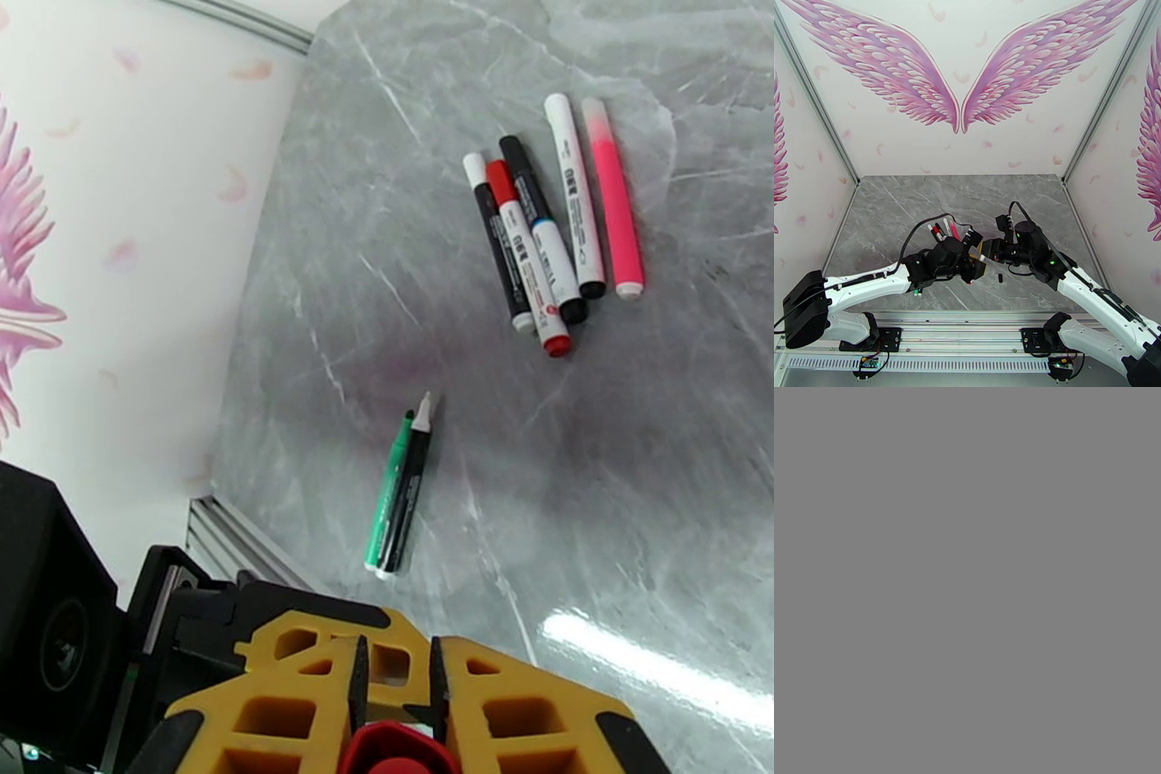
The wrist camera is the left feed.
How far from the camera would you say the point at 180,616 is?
5.09 inches

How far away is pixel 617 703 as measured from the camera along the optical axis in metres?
0.061

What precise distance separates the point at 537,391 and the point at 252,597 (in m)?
0.221

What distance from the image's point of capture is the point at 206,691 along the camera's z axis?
2.58 inches

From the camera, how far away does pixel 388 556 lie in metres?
0.373

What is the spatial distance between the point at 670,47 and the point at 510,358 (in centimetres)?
23.2

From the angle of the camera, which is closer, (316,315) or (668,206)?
(668,206)

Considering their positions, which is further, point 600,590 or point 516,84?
point 516,84

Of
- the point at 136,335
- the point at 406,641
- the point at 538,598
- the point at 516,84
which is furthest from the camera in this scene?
the point at 136,335

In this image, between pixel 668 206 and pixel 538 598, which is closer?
pixel 668 206

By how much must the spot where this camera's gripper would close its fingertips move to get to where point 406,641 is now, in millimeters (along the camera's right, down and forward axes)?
(1, 14, 34)

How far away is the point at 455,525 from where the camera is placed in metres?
0.344

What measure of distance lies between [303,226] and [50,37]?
49.7 cm

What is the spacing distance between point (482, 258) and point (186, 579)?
283 millimetres

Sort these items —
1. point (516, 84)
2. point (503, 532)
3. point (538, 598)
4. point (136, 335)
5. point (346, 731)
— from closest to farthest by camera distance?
point (346, 731), point (538, 598), point (503, 532), point (516, 84), point (136, 335)

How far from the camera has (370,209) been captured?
0.473m

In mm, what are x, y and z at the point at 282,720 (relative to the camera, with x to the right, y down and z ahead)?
(-16, 51, 69)

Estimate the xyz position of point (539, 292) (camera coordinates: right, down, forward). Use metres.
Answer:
(0.086, -0.054, 0.296)

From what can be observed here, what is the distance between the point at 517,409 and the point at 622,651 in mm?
156

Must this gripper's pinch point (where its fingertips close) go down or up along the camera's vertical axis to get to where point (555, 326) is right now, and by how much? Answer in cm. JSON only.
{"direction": "up", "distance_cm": 8.3}

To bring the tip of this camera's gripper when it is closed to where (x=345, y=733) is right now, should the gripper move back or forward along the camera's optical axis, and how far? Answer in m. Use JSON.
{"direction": "back", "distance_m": 0.030}

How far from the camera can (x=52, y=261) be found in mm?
585

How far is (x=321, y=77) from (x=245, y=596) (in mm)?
672

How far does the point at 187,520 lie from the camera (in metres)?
0.745

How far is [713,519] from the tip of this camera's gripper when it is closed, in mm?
193

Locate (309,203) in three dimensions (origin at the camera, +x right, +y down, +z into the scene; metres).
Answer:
(-0.088, -0.206, 0.577)

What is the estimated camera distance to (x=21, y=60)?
0.482m
